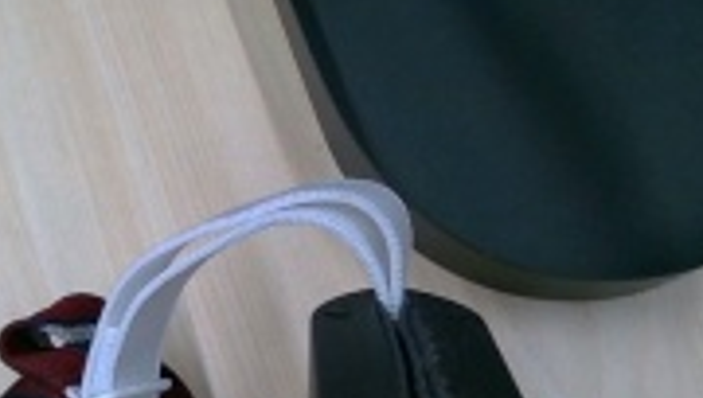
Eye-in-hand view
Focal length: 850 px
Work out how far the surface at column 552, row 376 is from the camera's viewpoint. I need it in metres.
Roughly 0.239 metres.
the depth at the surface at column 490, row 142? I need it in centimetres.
Roughly 25.4 centimetres.
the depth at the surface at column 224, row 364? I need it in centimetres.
Roughly 23.0 centimetres.
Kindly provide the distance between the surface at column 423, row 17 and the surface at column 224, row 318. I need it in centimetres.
Roughly 10.8 centimetres.
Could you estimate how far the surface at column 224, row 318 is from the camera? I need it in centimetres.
Roughly 23.4 centimetres.
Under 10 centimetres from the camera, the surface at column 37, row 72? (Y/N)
N.
